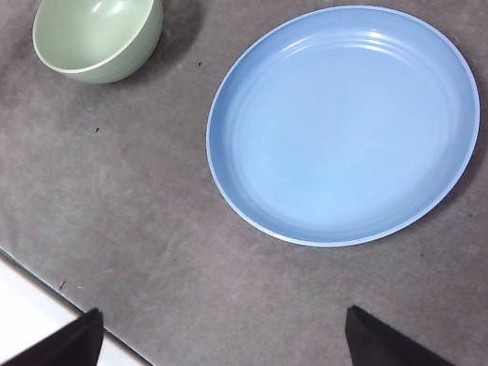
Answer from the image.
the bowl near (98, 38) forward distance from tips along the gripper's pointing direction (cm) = 39.4
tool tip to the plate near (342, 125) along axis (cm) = 23.5
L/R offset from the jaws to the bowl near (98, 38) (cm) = left 13.7
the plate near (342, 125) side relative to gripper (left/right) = right
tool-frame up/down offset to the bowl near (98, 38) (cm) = up 9.2
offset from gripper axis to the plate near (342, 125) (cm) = right 9.4, up 2.2
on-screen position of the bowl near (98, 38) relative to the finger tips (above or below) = above
